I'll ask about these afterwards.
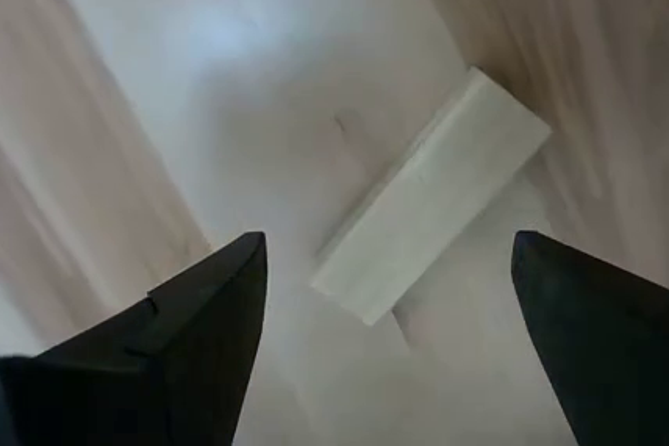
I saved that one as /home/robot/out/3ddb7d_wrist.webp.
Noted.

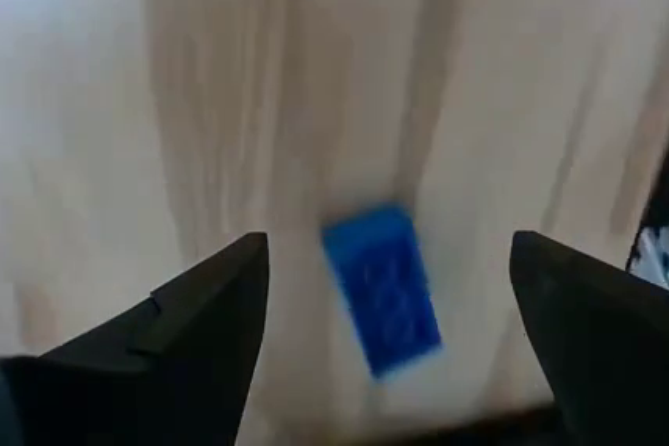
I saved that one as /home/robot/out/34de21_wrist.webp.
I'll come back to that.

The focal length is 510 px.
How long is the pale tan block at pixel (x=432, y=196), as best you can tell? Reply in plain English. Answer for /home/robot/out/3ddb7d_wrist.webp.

It comes to about 8.0 centimetres.

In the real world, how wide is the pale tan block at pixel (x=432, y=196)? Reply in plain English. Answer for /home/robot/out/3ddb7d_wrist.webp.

I'd say 2.7 centimetres.

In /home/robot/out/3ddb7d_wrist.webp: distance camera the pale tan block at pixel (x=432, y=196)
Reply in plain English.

The depth is 14.6 centimetres.

